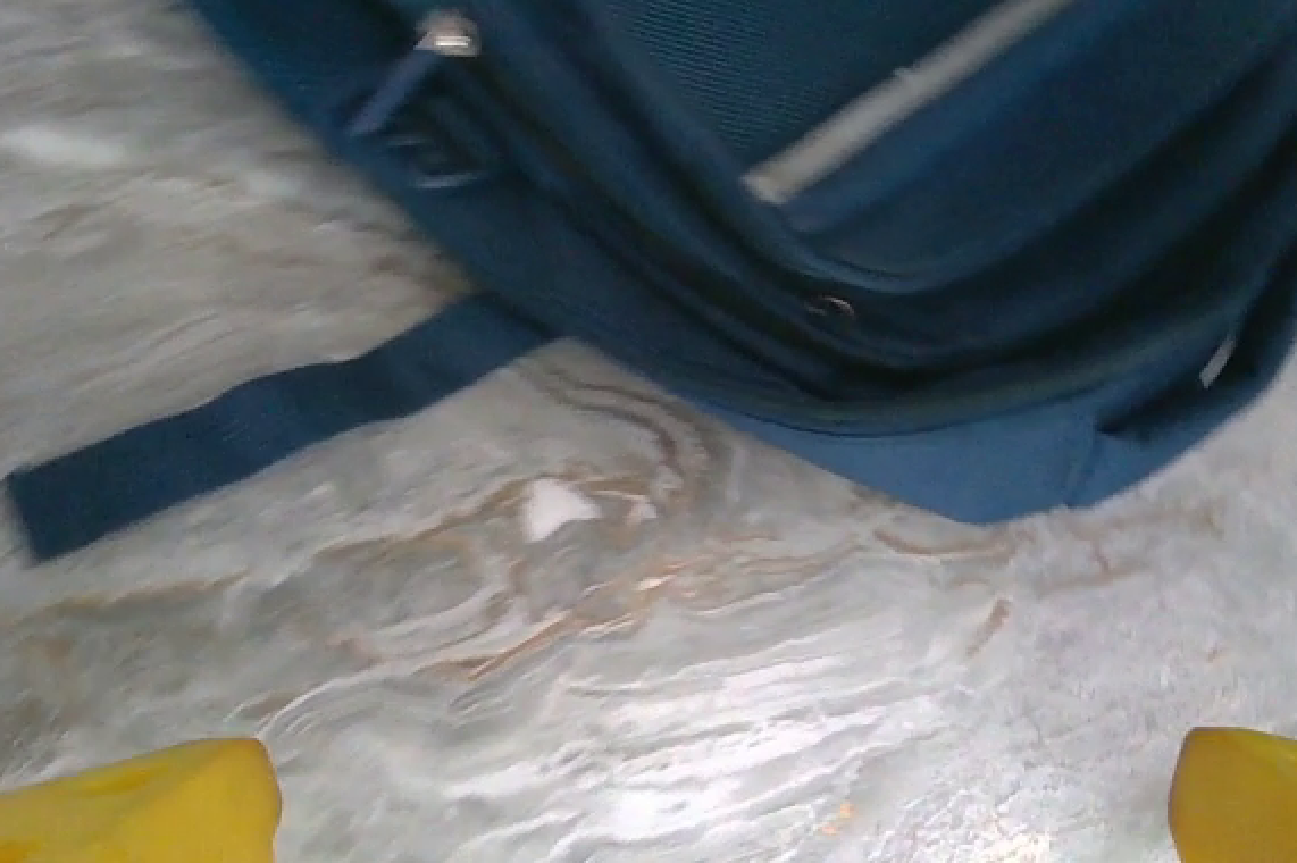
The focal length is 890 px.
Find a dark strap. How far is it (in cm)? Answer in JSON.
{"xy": [71, 500], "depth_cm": 23.5}
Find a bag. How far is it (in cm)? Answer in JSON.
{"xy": [946, 189], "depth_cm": 25.1}
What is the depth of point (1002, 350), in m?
0.260
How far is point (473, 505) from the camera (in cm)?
26.4
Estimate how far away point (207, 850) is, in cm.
8.3
